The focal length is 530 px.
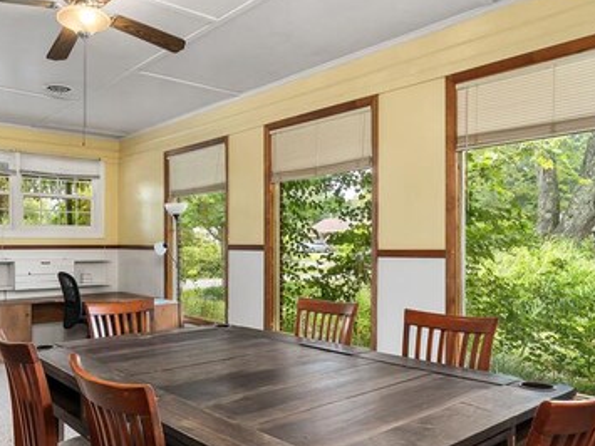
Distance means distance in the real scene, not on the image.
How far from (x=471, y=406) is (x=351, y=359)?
2.13 ft

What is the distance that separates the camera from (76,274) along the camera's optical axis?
6.02 meters

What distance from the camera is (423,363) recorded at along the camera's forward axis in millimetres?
2125

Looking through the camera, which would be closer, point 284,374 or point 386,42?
point 284,374

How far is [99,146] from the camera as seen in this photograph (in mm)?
6250

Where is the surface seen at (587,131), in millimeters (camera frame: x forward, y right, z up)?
(3113, 1462, 461)

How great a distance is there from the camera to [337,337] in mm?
2764

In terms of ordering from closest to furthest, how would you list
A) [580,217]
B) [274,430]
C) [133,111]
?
[274,430], [580,217], [133,111]

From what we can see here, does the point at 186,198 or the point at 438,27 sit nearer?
the point at 438,27

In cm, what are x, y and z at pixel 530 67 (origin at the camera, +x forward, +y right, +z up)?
(327, 124, 84)

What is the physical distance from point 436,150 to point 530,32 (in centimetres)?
78

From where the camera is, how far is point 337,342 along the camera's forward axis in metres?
2.67

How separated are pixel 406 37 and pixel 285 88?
112cm

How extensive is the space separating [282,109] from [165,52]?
1.14 m

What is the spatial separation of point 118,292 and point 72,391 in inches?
179

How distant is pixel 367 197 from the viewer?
13.6ft

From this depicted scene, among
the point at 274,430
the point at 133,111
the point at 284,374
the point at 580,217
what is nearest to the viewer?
the point at 274,430

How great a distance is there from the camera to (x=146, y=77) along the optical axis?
427 centimetres

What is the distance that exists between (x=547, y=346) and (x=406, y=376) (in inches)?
70.3

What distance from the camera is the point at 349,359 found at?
7.10 ft

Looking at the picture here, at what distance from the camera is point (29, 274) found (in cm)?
553

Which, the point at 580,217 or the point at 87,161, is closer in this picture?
the point at 580,217

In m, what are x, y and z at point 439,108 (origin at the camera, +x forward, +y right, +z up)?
(3.60, 0.86, 0.71)
